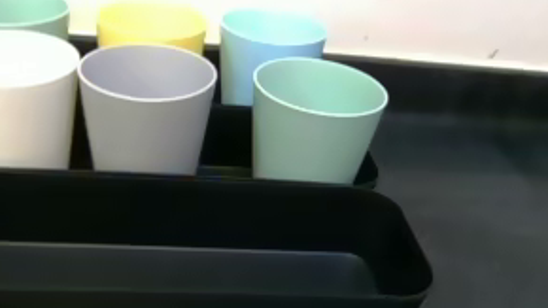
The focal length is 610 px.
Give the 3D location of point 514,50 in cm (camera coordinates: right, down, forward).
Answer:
(20.8, -8.9, 54.8)

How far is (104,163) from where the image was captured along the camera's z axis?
0.34 meters

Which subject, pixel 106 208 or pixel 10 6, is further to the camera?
pixel 10 6

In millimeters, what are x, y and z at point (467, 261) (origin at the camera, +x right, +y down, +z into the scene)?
(121, 68, 387)

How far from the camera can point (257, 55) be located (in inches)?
17.00

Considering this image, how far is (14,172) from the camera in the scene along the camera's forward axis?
1.011 feet

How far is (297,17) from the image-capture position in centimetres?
48.4

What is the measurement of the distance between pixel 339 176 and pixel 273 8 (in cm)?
19.7

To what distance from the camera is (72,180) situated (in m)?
0.31

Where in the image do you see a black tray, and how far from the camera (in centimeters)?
(135, 257), 33.3 centimeters

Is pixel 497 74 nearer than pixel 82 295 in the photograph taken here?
No

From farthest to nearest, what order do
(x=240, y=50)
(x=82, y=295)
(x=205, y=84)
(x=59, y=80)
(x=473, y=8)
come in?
(x=473, y=8)
(x=240, y=50)
(x=205, y=84)
(x=59, y=80)
(x=82, y=295)

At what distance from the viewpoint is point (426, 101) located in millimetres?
551

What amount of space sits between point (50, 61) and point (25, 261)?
0.404 feet

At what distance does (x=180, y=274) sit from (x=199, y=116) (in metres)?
0.09

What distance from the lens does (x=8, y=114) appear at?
313 millimetres

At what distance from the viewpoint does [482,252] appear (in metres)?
0.40

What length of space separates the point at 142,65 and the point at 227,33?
0.08 meters
